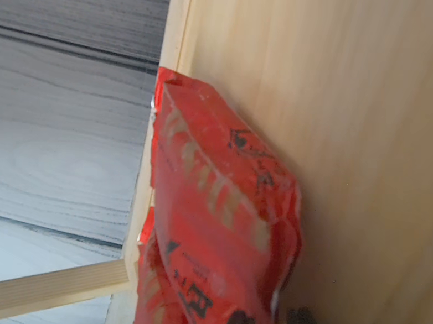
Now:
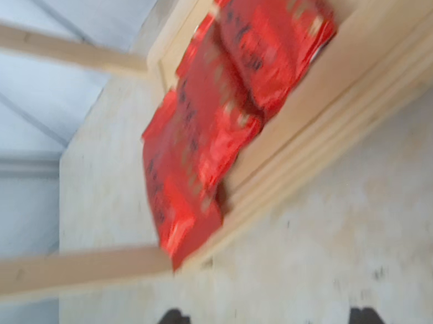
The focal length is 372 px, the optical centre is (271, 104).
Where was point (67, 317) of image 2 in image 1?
out of view
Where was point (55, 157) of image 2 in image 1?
out of view
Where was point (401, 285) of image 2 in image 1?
out of view
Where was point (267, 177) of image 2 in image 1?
out of view
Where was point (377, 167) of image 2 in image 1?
out of view
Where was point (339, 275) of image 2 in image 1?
out of view
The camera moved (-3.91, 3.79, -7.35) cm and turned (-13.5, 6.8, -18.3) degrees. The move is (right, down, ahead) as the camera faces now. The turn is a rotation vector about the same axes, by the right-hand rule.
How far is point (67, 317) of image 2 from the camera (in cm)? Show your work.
Match in image 1: out of view, so can't triangulate
Estimated depth ≈ 47.3 cm
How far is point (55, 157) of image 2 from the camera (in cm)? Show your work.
Match in image 1: out of view, so can't triangulate
Estimated depth ≈ 63.2 cm
